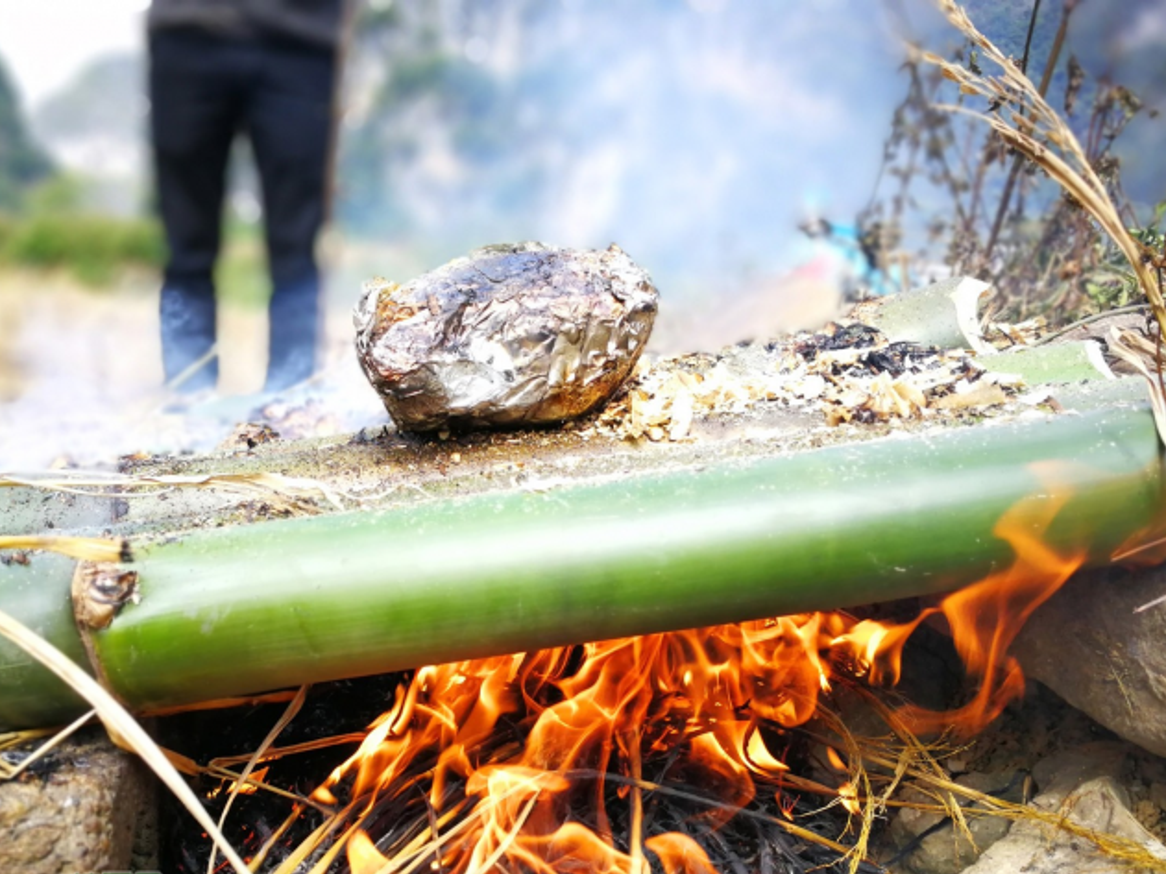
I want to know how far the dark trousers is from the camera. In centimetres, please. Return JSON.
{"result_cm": 265}
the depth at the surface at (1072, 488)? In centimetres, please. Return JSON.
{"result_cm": 125}
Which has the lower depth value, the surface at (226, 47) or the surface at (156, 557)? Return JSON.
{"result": "surface at (156, 557)"}
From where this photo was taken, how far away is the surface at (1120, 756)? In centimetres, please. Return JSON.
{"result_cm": 141}
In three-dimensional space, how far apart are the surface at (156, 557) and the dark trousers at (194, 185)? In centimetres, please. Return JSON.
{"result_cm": 168}
